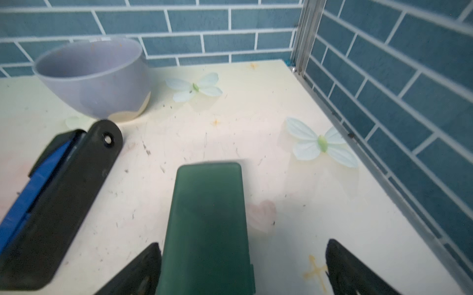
Is the grey cup at <94, 76> on the left or right of the gripper as seen in the photo?
=> Left
How far would my fingertips travel in a straight line to get to the blue-and-black stapler at <51, 199>?
=> Around 16.4 cm
Gripper needs to go left or right to reach the dark green block at <207, 217>?
=> Left
